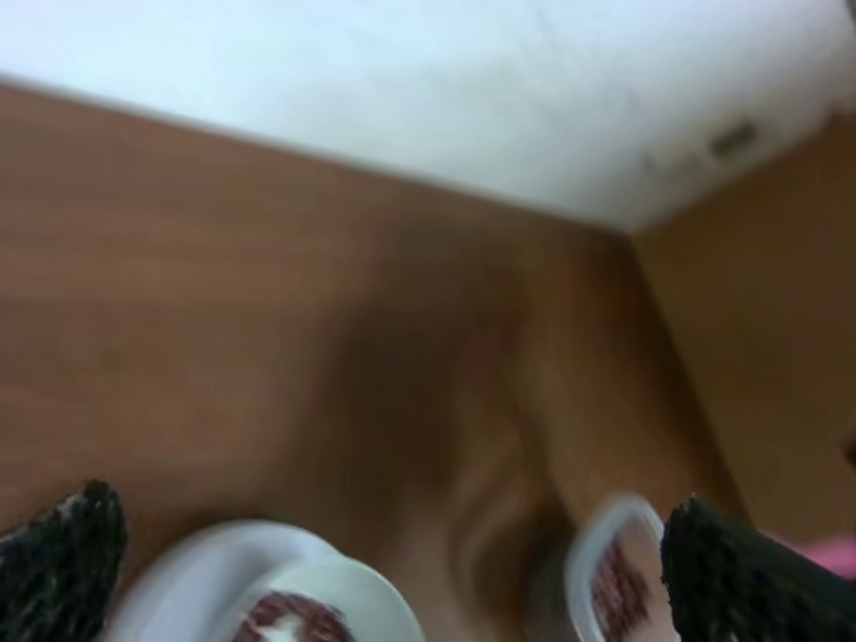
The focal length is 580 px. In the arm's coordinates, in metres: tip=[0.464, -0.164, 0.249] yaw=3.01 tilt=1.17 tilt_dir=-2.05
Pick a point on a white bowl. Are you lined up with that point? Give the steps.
White bowl: at (341, 582)
Going straight down, the gripper lands at: (51, 638)
Gap right in the picture ≈ 0.116 m
Gap up in the picture ≈ 0.029 m
Picture right, in the arm's axes = (cos(yaw), sin(yaw)) = (cos(3.01), sin(3.01)) = (-0.991, 0.131)
Picture up, in the arm's axes = (-sin(yaw), cos(yaw)) = (-0.131, -0.991)
Move = gap right · picture right + gap up · picture up = 0.116 · (-0.991, 0.131) + 0.029 · (-0.131, -0.991) = (-0.119, -0.014) m
New position = tip + move = (0.464, -0.164) + (-0.119, -0.014) = (0.345, -0.178) m
Length of the move = √((-0.119)² + (-0.014)²) = 0.120 m
Lined up (within 0.02 m)? 0.120 ≥ 0.02, so no
